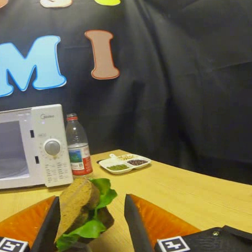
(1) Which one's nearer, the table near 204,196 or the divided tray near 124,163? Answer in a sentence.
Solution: It's the table.
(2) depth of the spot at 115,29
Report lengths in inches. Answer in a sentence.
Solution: Its depth is about 34.2 inches.
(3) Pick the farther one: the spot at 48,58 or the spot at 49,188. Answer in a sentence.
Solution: The spot at 48,58 is deeper.
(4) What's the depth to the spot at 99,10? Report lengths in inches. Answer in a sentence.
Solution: It's 33.0 inches away.
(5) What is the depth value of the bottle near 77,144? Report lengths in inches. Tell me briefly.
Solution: About 18.1 inches.
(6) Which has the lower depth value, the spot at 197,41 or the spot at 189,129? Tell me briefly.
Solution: Should be the spot at 197,41.
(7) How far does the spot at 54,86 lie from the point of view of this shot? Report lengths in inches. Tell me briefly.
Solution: Approximately 28.5 inches.
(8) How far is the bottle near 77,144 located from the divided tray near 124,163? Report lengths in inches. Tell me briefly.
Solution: About 7.5 inches, straight-line.
